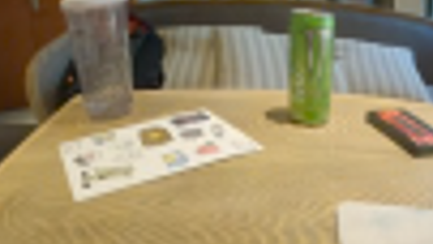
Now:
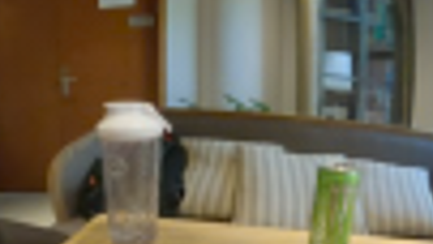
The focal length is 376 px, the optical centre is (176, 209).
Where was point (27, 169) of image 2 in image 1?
[7, 87]
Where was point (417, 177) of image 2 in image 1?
[402, 56]
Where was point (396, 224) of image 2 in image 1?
[382, 92]
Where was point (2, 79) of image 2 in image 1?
out of view
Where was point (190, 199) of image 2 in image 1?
[170, 82]
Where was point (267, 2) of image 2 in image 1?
out of view
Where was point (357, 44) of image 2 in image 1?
out of view
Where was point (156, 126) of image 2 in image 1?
out of view
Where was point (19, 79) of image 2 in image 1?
out of view
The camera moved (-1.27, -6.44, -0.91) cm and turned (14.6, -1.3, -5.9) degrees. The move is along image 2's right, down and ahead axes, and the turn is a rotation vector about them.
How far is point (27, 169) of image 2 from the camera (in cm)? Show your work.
Same point in image 1: (7, 87)
Lens distortion: too large to triangulate
Depth: about 348.7 cm
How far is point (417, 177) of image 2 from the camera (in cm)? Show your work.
Same point in image 1: (402, 56)
Lens distortion: too large to triangulate
Depth: about 125.9 cm
